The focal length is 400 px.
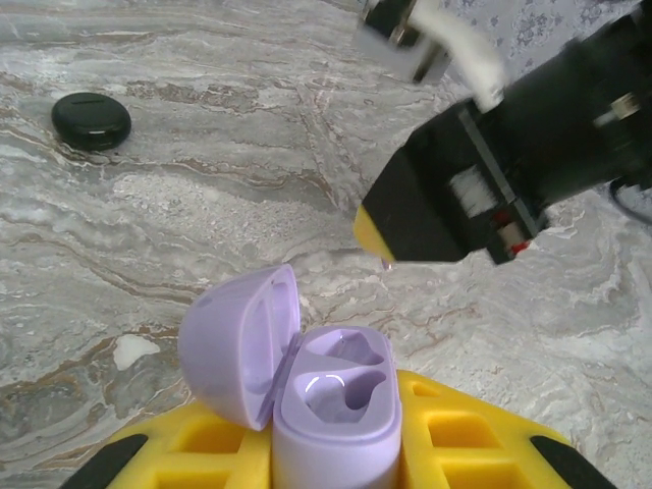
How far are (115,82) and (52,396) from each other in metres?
0.264

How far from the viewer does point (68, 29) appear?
0.358 meters

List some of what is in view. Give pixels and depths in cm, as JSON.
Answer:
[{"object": "black puck", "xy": [92, 119], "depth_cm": 27.5}, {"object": "lilac charging case", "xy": [336, 408], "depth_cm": 7.0}]

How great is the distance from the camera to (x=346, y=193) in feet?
1.156

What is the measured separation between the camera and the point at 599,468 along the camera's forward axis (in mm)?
265

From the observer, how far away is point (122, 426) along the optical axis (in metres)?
0.185

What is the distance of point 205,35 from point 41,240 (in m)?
0.312

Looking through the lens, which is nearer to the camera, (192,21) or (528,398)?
(528,398)

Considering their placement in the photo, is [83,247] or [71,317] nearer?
[71,317]

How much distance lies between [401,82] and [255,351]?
1.794ft

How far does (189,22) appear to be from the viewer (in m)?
0.442

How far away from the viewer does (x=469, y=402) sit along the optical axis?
0.235ft

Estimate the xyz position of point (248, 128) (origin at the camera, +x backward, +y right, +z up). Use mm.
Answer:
(-360, -75, 105)

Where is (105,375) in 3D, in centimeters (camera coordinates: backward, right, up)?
(-19.6, -11.2, -6.5)

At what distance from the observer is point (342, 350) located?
0.300 ft

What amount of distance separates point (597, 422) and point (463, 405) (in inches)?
11.64

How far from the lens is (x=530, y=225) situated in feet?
0.501

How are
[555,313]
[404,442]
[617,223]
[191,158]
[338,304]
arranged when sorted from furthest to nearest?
[617,223] → [555,313] → [191,158] → [338,304] → [404,442]
